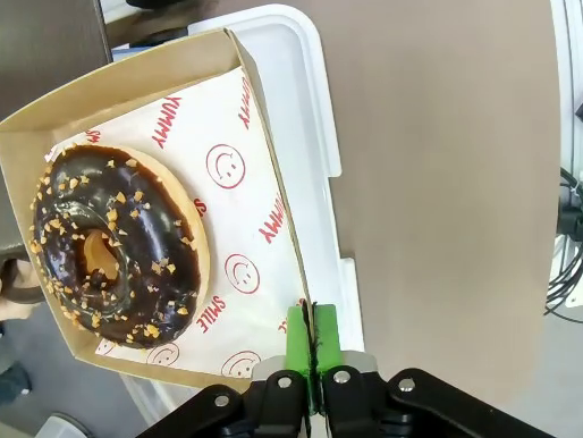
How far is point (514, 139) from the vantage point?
41.2 cm

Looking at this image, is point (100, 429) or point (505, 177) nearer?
point (505, 177)

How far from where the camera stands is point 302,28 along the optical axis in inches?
14.56

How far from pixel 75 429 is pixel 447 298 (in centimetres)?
297.4

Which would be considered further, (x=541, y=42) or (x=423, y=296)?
(x=423, y=296)

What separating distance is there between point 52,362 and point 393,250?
2418 millimetres

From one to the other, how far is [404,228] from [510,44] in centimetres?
24.1

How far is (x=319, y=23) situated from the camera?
0.379m

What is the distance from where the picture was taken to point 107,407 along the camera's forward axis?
2225 millimetres

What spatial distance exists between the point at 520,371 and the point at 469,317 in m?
0.163

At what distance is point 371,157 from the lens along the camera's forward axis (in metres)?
0.429

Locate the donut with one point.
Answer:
[119,242]

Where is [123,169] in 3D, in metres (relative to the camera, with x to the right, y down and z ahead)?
(-0.071, -0.021, 0.163)

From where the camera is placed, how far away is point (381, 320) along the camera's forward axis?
1.665ft

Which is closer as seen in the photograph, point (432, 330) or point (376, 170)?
point (376, 170)

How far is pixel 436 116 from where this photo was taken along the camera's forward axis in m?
0.409

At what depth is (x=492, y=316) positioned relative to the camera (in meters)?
0.503

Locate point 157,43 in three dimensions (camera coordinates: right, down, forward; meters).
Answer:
(-0.137, -0.182, 0.383)
